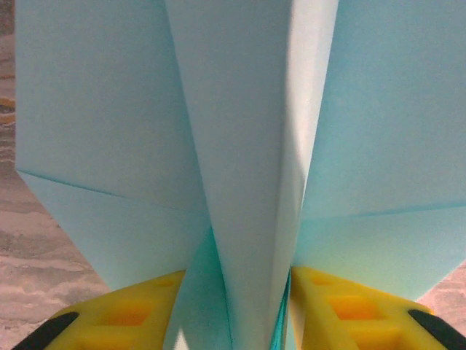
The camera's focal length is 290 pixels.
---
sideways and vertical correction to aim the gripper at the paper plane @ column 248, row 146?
right 0.1 inches, then up 1.8 inches

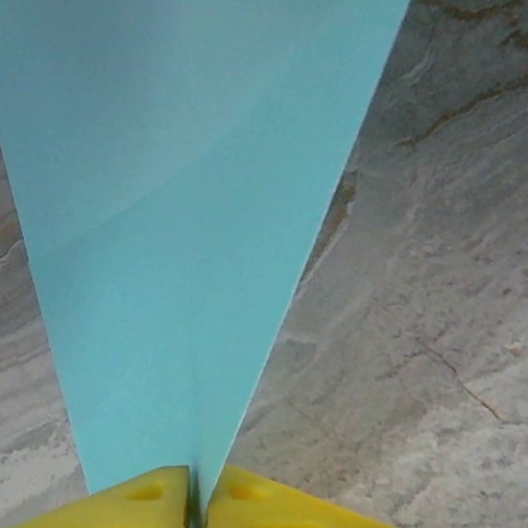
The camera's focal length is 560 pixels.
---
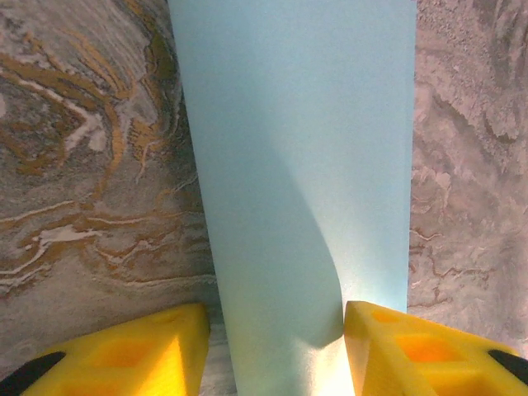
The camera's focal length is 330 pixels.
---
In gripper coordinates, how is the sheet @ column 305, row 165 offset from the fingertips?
right 0.3 inches, then up 1.7 inches, then forward 0.4 inches

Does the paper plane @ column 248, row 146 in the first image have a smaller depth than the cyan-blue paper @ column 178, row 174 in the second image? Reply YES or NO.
YES

